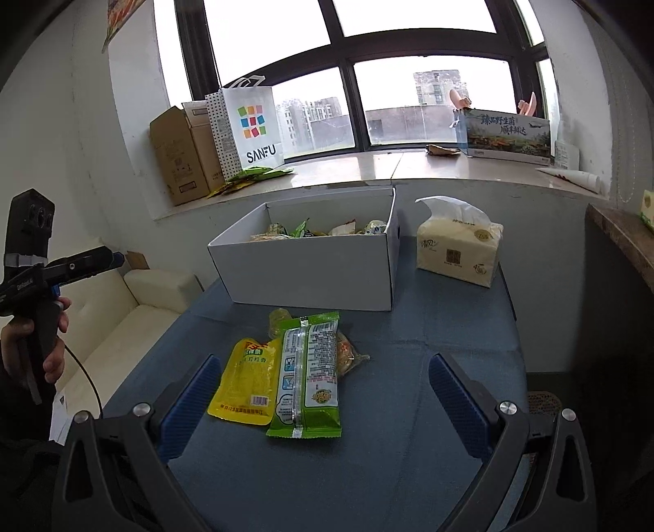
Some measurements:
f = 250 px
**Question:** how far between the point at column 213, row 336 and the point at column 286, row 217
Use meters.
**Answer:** 0.295 meters

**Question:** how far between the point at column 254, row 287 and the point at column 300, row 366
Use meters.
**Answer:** 0.185 meters

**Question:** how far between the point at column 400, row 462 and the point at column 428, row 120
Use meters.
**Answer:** 1.071 meters

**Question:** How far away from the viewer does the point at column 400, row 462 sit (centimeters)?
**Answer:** 17.7 centimeters

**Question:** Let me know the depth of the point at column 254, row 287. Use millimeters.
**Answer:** 403 millimeters

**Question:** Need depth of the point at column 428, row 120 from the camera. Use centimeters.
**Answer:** 78.5 centimeters

